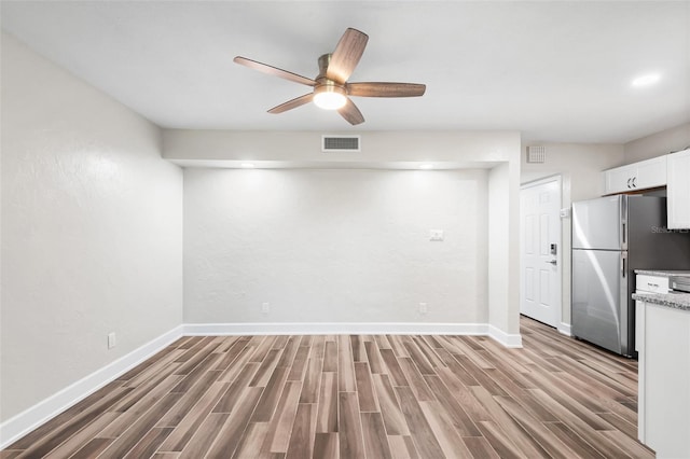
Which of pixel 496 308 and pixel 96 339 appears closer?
pixel 96 339

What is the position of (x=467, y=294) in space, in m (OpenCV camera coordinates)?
(1.61, 0.86, 3.94)

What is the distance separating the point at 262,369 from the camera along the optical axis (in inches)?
113

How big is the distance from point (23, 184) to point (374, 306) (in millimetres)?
3430

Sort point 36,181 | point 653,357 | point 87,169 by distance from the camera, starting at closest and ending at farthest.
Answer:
point 653,357, point 36,181, point 87,169

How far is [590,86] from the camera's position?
2.47 meters

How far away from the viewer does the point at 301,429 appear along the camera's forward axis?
1.95 meters

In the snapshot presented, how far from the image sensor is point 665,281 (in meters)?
2.85

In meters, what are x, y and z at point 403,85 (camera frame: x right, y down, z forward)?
(0.38, -0.93, 1.95)

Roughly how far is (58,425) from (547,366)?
401cm

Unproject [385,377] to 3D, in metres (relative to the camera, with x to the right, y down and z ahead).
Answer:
(0.36, 1.32, 2.68)

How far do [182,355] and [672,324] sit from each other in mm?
3867

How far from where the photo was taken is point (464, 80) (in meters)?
2.38

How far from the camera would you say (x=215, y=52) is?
2041 millimetres

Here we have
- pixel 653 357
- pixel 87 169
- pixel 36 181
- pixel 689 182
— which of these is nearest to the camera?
pixel 653 357

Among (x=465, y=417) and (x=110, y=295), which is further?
(x=110, y=295)

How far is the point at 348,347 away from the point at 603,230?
3.18 metres

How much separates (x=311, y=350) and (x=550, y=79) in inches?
132

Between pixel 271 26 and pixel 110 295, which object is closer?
pixel 271 26

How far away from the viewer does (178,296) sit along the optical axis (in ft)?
12.4

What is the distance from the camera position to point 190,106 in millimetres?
2883

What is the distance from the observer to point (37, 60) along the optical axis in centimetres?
202

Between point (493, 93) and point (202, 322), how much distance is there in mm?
4129
